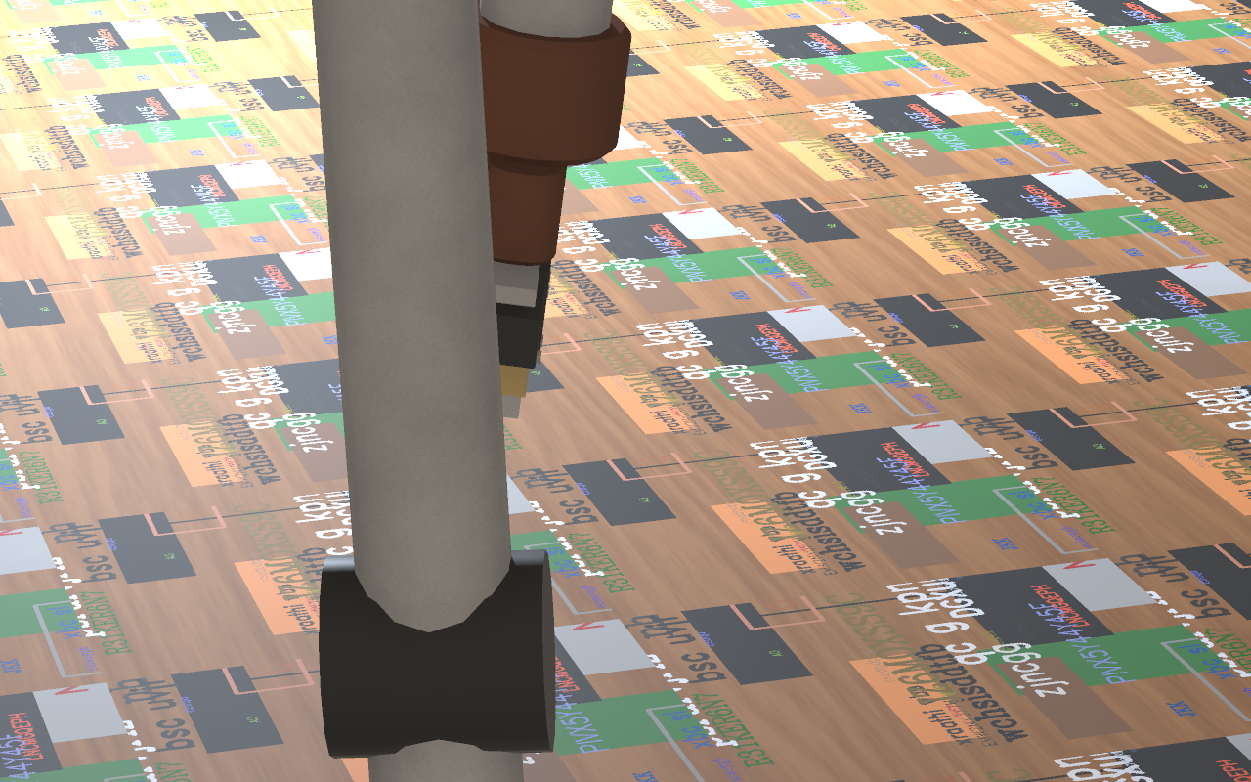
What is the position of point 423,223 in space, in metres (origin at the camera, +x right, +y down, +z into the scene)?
(-0.054, -0.045, 1.262)

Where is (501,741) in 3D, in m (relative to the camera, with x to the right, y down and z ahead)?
(-0.035, 0.098, 1.320)

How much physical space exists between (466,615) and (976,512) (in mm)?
590

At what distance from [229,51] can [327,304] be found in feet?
1.880

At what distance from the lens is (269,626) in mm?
1775

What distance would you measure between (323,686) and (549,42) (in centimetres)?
31.9

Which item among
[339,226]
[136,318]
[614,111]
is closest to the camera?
[339,226]

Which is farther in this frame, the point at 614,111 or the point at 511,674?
the point at 614,111

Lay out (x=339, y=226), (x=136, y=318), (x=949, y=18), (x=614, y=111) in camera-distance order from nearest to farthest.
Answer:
(x=339, y=226), (x=614, y=111), (x=136, y=318), (x=949, y=18)

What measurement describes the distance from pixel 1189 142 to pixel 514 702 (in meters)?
1.196

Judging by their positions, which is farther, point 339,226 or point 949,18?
point 949,18

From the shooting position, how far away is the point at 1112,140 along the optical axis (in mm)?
2451

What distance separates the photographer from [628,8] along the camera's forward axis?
2819 mm

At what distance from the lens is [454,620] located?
1.308 metres

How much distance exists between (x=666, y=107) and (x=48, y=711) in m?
0.940

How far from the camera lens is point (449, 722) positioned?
1.313m

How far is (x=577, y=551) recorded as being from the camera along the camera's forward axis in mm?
1843

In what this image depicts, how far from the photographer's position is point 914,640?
5.671 feet

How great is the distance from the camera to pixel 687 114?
8.356 ft

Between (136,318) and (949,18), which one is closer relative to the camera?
(136,318)

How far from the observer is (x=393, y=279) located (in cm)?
126.8

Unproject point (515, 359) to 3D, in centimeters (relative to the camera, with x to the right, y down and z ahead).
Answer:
(-3.7, -1.1, 157.4)
